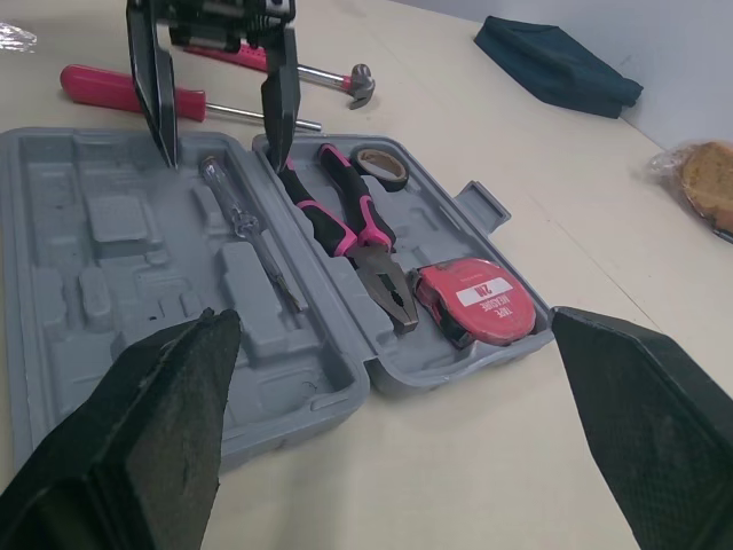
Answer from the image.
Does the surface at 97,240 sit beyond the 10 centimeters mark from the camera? Yes.
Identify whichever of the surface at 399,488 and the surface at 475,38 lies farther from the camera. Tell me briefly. The surface at 475,38.
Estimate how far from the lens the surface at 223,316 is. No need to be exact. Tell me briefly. I'd say 10 centimeters.
